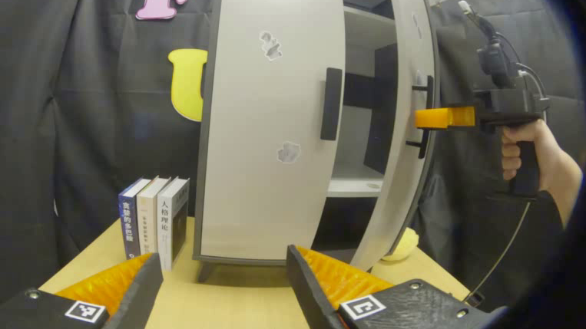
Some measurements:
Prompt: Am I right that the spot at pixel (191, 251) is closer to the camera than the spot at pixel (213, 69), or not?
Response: no

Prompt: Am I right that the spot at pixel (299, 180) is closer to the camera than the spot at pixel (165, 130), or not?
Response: yes

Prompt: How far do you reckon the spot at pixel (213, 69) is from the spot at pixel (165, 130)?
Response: 0.536 m

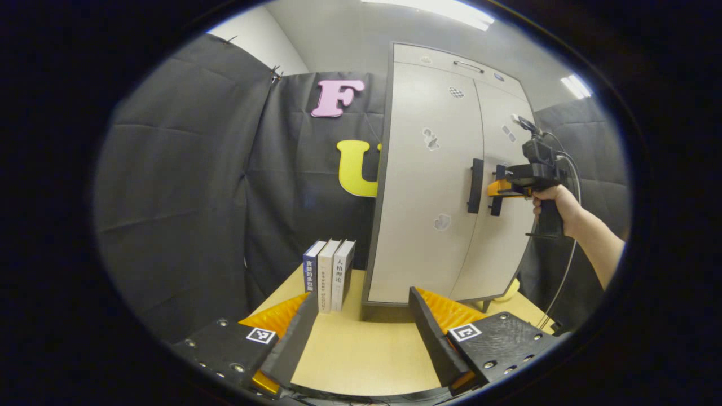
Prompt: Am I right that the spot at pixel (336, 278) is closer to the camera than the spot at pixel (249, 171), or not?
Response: yes

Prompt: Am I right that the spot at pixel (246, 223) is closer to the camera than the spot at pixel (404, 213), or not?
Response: no

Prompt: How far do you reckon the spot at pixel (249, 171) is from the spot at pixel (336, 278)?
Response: 0.750 m

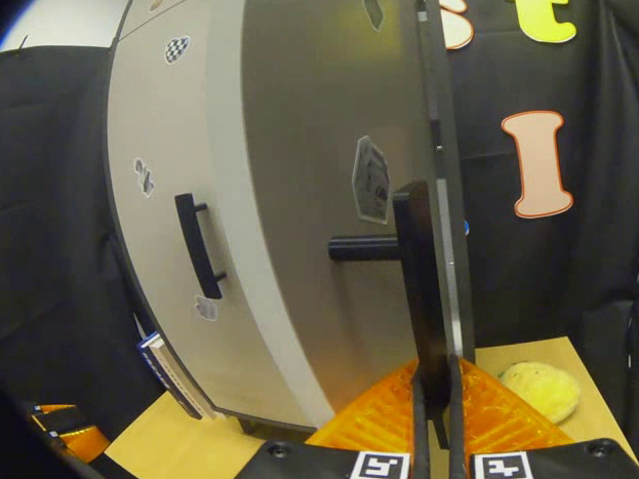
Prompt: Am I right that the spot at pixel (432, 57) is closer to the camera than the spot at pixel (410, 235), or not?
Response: no

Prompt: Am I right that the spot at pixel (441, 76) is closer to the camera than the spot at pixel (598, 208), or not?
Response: yes

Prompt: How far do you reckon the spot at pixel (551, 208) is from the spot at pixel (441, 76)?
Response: 0.649 m

